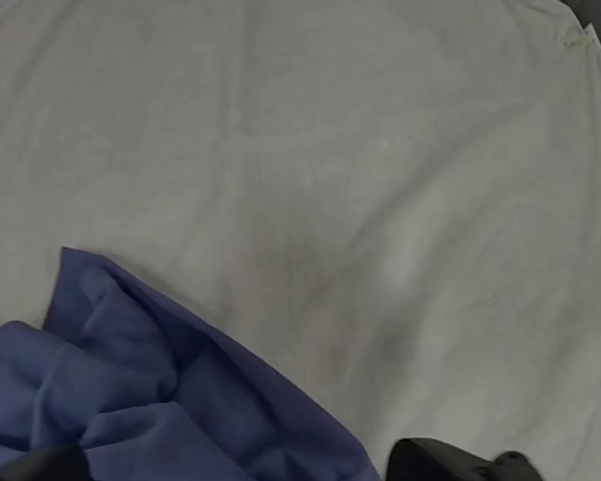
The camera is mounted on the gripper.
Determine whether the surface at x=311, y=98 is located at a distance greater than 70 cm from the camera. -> No
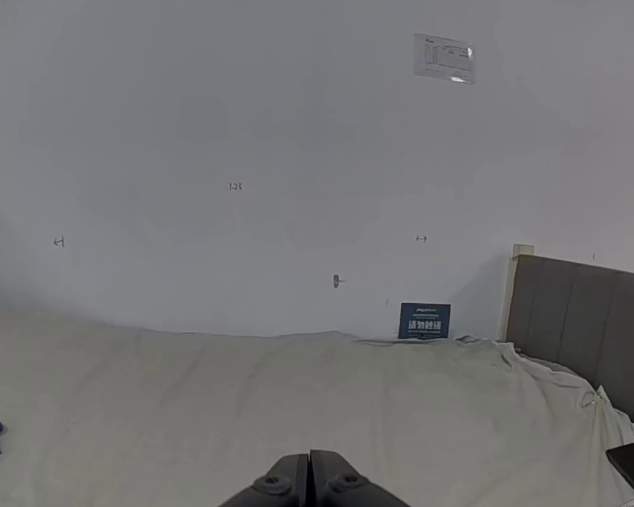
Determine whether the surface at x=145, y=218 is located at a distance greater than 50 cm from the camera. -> Yes
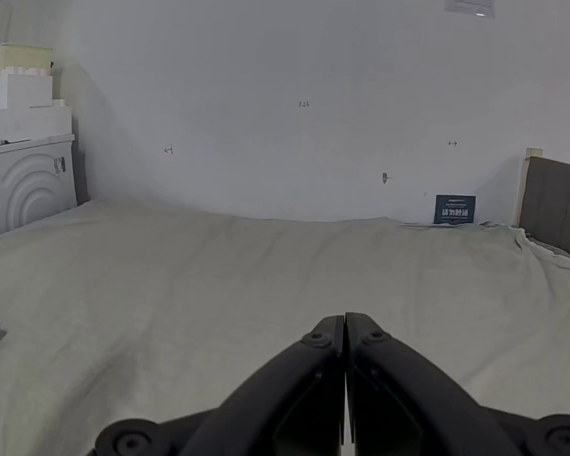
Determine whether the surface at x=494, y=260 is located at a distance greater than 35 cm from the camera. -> Yes
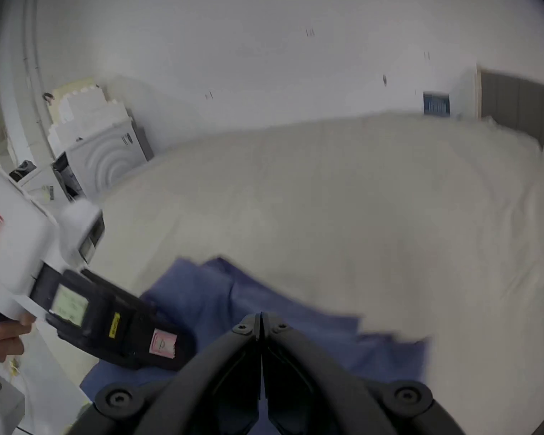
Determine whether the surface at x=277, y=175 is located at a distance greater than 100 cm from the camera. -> No
